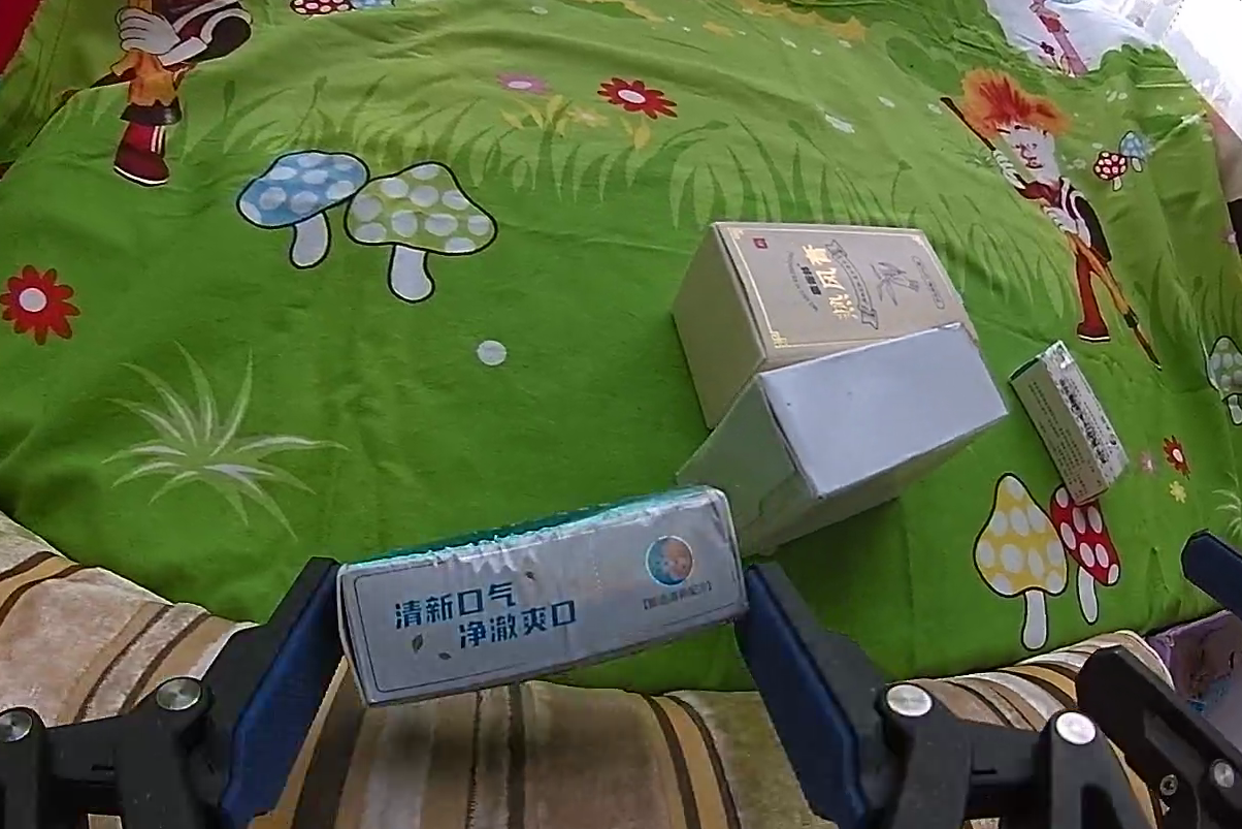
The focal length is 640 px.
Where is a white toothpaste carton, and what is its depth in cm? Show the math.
Location: (531, 599)
Opposite edges: (524, 525), (557, 671)
Apparent size = sqrt((557 - 524)^2 + (671 - 525)^2) = 150 px
Physical size: about 2.6 cm
Depth = focal length * physical size / apparent size = 640 * 2.6 / 150 = 11.1 cm
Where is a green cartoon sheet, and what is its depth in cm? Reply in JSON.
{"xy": [342, 170], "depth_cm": 24.3}
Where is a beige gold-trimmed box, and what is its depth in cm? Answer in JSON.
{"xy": [766, 296], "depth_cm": 18.1}
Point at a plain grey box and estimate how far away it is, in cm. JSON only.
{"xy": [818, 441], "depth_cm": 14.2}
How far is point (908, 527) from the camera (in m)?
0.21
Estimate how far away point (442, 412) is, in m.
0.20
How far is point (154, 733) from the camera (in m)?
0.06
